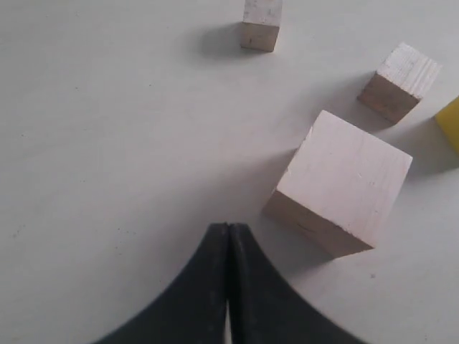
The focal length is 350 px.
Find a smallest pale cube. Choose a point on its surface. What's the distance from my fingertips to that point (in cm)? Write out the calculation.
Where the fingertips would meet: pixel (232, 249), depth ≈ 12.0 cm
Smallest pale cube: pixel (261, 23), depth ≈ 36.4 cm
Forward = object depth - fingertip depth = 36.4 - 12.0 = 24.4 cm
Right of the fingertips ≈ 3.3 cm
Down from the fingertips ≈ -16.8 cm
Total distance = √(forward² + right² + down²) = √(24.4² + 3.3² + (-16.8)²) = 29.8 cm
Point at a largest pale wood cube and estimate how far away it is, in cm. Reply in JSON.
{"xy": [338, 182], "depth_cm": 25.8}
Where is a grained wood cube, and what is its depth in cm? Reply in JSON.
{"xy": [398, 81], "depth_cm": 33.4}
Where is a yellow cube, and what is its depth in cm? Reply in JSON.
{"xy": [450, 122], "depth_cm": 35.6}
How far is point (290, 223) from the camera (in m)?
0.310
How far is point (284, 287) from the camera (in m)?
0.079
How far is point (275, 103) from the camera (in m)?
0.375
